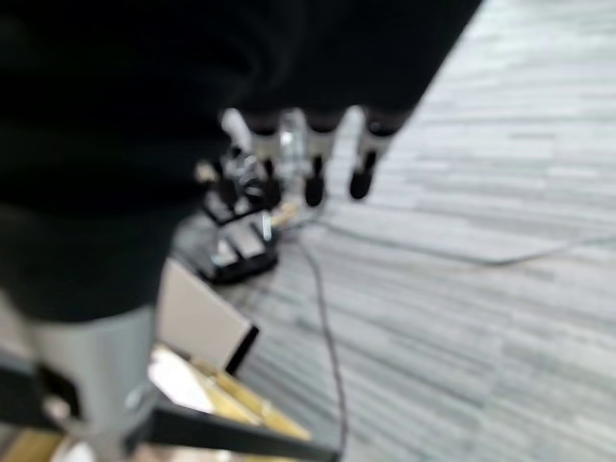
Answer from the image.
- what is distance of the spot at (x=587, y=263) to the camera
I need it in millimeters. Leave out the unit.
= 608
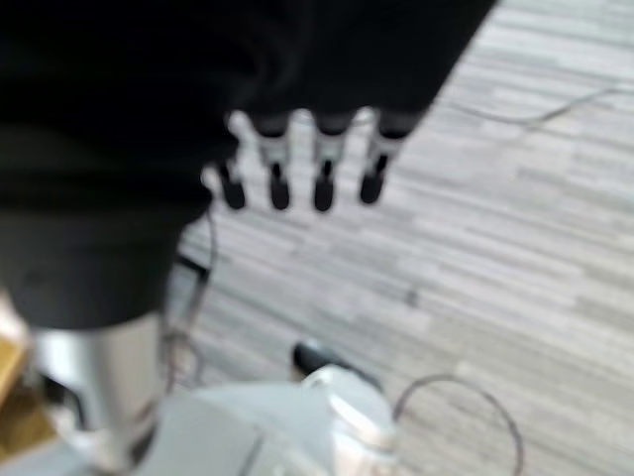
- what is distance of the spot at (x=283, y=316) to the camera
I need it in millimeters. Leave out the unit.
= 706
